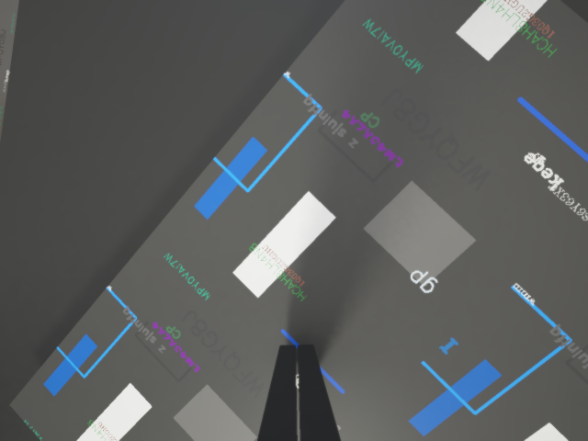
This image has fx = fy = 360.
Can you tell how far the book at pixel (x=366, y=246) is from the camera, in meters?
0.101 m

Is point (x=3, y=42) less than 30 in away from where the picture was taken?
no

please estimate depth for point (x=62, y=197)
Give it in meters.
0.134 m

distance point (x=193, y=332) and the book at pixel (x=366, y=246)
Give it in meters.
0.062 m

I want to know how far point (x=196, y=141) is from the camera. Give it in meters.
0.120 m

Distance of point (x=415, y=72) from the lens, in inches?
3.7 in

